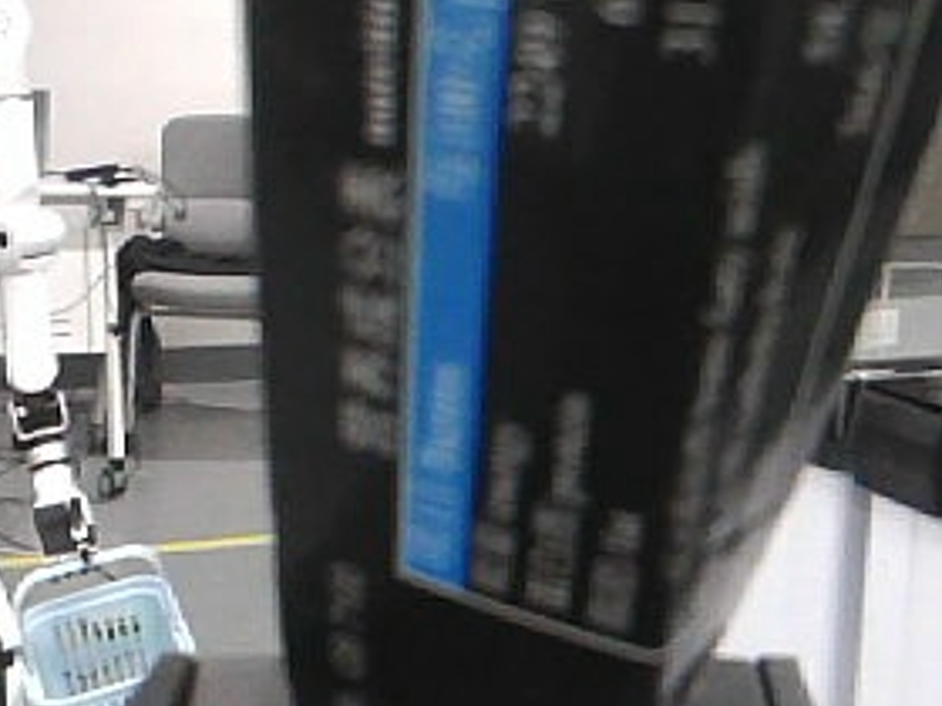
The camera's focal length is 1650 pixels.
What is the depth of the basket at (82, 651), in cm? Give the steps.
Real span ≈ 23.1 cm
Endpoints: (27, 679), (177, 604)
Apparent span = √((177 − 27)² + (679 − 604)²) = 168 px
Distance = focal length × real span ÷ apparent span = 1650 × 23.1 ÷ 168 = 226.9 cm
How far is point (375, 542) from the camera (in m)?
0.077
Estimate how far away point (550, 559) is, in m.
0.072
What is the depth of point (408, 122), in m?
0.063
